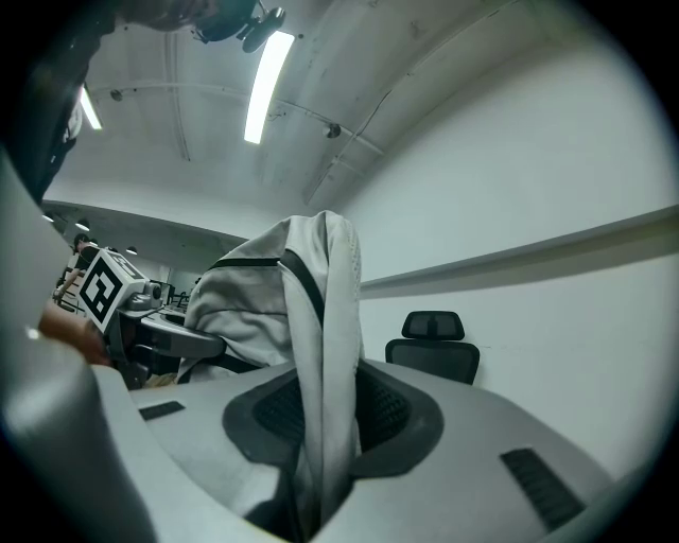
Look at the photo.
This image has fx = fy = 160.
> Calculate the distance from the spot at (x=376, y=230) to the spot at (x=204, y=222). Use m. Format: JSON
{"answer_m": 2.46}
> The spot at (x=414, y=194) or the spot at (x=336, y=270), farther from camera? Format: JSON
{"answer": "spot at (x=414, y=194)"}
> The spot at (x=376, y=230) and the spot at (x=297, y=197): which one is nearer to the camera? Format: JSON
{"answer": "spot at (x=376, y=230)"}
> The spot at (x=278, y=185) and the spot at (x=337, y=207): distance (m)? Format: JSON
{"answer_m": 1.15}
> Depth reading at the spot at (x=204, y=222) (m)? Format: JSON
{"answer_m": 1.93}
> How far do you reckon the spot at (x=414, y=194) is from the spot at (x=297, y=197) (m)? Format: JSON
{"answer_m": 2.19}
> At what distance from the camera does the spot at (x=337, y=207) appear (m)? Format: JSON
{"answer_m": 2.46}
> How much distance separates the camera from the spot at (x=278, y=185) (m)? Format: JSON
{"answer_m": 2.49}
